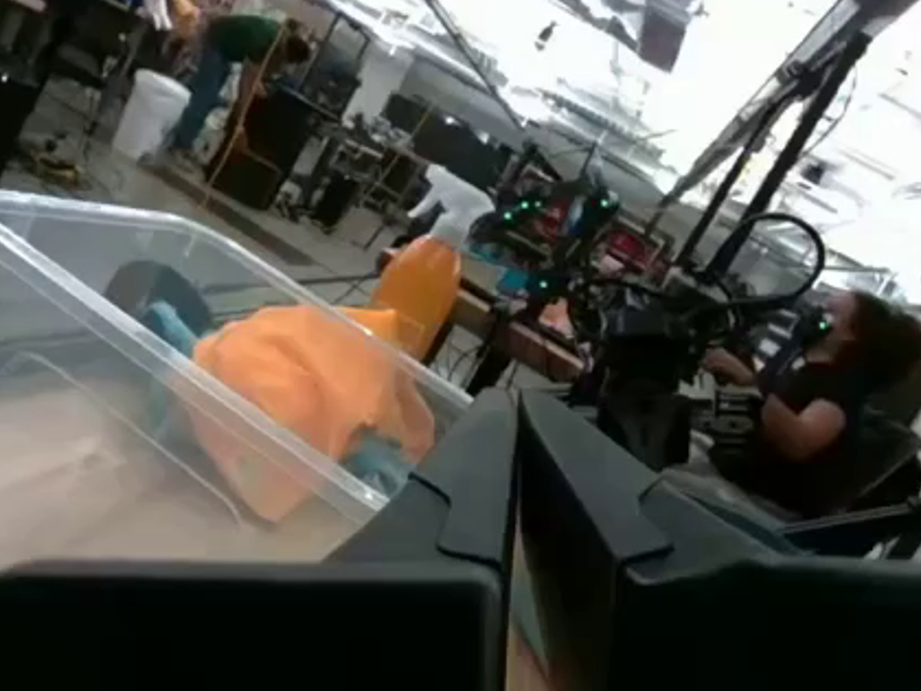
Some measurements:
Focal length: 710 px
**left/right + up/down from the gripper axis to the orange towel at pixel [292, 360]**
left 10.9 centimetres, down 12.2 centimetres

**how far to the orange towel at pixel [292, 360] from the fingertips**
33.2 centimetres

